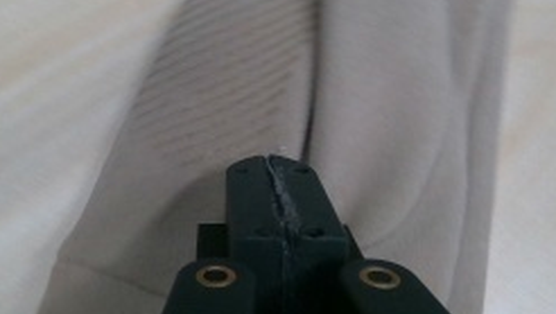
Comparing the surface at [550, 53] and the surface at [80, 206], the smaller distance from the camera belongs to the surface at [80, 206].
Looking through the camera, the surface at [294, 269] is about 7.7 cm away.
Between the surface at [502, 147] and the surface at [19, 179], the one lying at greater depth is the surface at [502, 147].
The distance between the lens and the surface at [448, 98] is 13.5 cm.
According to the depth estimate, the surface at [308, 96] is 11.7 cm from the camera.
